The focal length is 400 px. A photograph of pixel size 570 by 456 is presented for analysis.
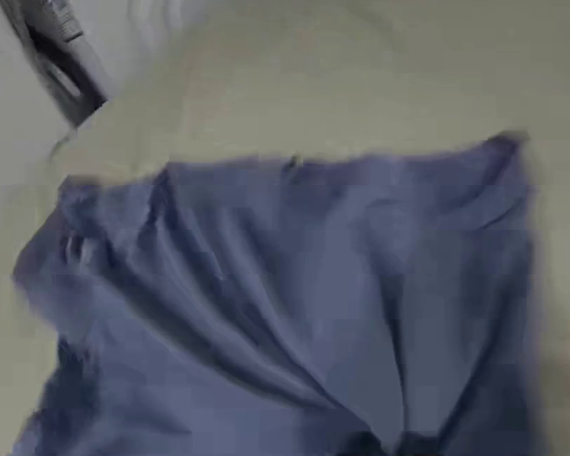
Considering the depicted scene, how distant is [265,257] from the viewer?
0.23 m

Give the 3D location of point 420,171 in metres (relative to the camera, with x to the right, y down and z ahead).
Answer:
(0.082, -0.036, 0.232)

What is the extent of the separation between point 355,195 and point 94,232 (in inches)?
7.96

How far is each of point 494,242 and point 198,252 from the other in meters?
0.17

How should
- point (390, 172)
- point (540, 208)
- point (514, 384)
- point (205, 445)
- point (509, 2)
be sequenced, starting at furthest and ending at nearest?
point (509, 2) > point (390, 172) > point (540, 208) > point (205, 445) > point (514, 384)

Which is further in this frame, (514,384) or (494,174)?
(494,174)

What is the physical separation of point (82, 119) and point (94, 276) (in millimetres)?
513

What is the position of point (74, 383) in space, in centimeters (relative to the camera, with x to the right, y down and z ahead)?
(-13.3, 8.6, 21.2)

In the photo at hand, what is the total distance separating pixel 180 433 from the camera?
0.589 ft

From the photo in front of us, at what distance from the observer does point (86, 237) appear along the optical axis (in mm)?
293

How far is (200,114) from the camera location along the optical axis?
15.54 inches

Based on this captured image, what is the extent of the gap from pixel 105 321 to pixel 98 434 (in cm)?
6.8

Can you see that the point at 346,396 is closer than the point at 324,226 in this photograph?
Yes

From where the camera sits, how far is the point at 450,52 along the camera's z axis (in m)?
0.34

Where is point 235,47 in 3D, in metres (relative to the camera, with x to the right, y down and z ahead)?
(-0.075, -0.236, 0.496)

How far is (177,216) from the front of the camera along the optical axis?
0.27 metres

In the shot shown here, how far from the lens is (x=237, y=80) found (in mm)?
418

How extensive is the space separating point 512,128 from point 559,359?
17.4 cm

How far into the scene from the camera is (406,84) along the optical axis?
0.32 metres

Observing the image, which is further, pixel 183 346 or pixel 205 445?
pixel 183 346

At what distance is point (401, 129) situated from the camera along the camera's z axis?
0.917ft

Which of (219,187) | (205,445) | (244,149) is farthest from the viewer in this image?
(244,149)

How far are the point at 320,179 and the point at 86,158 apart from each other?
0.32 metres
